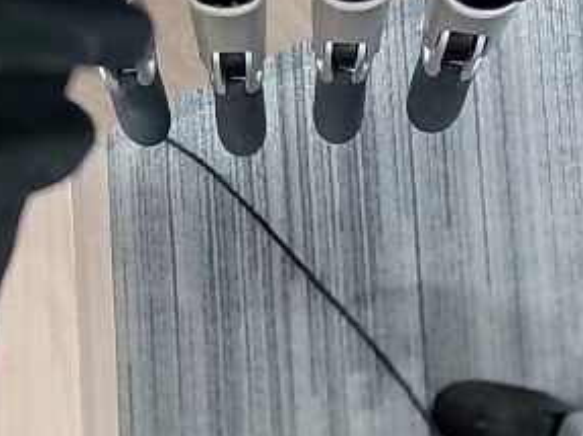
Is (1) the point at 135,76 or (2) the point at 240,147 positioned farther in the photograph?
(2) the point at 240,147

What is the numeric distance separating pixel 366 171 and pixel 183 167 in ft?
0.64

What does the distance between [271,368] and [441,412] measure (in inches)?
6.57

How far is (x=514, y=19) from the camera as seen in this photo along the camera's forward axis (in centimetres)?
63.3

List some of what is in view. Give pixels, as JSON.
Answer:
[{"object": "grey striped carpet", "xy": [551, 207]}]

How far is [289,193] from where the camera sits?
0.66 meters

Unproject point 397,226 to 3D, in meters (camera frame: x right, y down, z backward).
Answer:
(0.099, 0.009, -0.635)

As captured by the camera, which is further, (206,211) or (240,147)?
(206,211)

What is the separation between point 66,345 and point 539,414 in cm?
44.6

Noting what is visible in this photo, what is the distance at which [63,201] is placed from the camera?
0.64m

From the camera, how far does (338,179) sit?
0.65m

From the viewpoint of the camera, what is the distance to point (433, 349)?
61.4 centimetres

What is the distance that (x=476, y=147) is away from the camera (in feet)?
2.06

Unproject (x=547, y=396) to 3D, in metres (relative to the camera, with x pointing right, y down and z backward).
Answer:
(0.222, 0.158, -0.584)

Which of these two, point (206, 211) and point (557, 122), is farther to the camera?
point (206, 211)

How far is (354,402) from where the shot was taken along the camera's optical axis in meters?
0.62

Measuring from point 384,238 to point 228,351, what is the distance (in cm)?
19.6

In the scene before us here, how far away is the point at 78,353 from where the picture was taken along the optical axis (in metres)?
0.62
